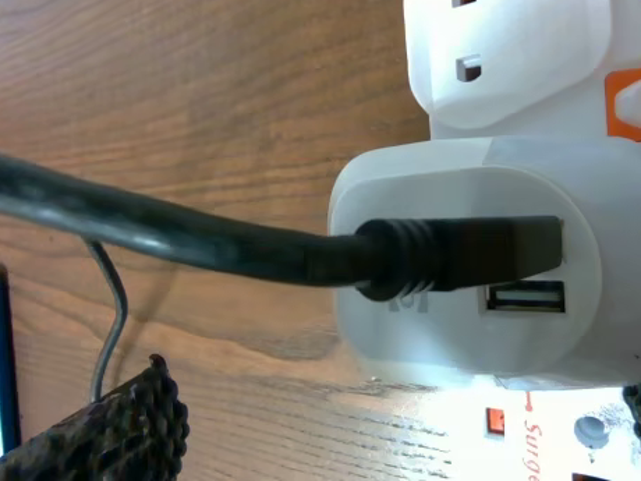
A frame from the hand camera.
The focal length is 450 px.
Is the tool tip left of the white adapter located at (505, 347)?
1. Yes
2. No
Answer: 1
